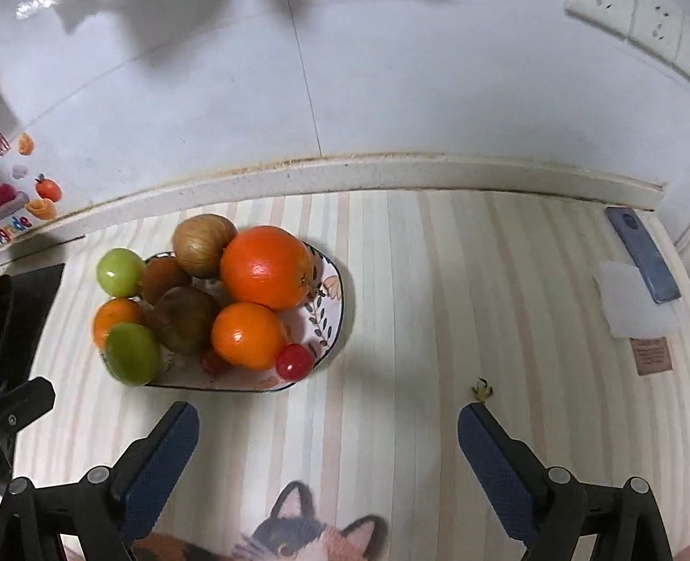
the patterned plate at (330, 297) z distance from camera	290 millimeters
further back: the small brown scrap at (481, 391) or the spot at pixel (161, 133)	The spot at pixel (161, 133)
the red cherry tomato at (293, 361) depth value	237 millimeters
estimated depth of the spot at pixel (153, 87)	267 millimeters
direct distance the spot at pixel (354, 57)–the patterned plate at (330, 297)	234 millimeters
